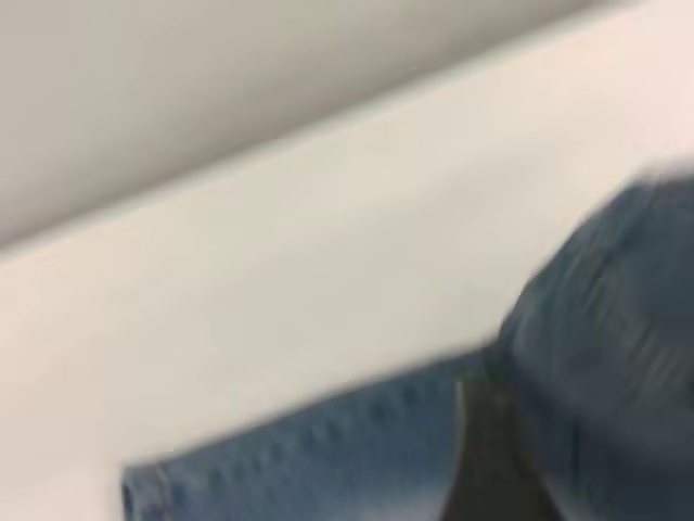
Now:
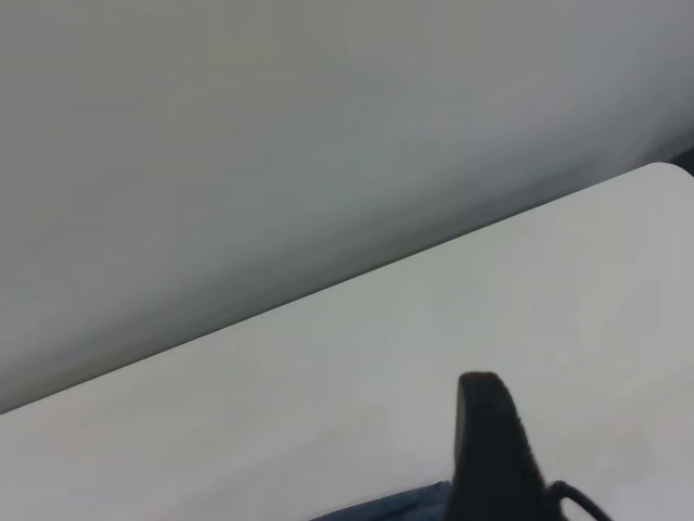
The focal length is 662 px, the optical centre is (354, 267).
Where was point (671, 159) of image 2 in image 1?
out of view
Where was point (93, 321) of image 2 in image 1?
[30, 160]
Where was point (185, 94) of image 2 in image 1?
out of view
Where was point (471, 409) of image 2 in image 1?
on the gripper
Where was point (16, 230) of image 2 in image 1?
out of view
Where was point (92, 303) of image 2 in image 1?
[24, 136]
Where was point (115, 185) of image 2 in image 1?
out of view
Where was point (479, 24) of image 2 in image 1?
out of view
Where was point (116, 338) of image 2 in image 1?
[62, 180]
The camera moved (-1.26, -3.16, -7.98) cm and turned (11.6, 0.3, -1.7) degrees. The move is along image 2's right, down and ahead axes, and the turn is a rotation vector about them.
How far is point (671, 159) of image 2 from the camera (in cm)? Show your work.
Same point in image 1: out of view, so can't triangulate
Estimated depth ≈ 82.1 cm
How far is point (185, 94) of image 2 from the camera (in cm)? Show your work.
Same point in image 1: out of view, so can't triangulate
Estimated depth ≈ 43.1 cm
